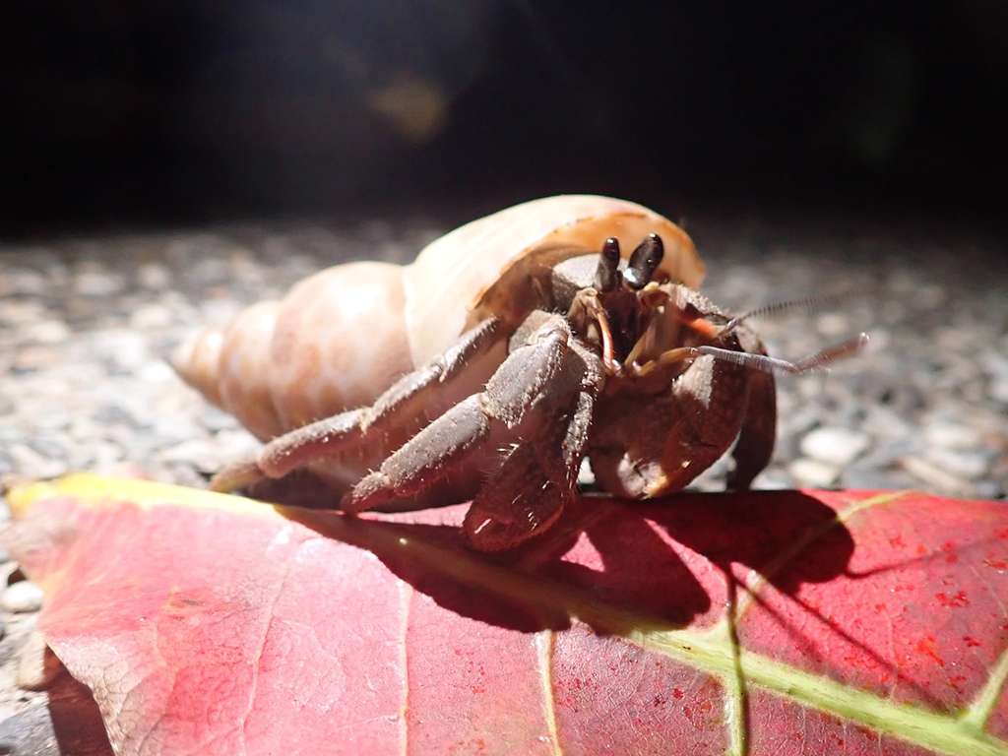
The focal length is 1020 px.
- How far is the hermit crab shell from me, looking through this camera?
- about 10.0 centimeters
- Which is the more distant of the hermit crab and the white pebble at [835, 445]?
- the white pebble
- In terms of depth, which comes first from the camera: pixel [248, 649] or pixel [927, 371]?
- pixel [248, 649]
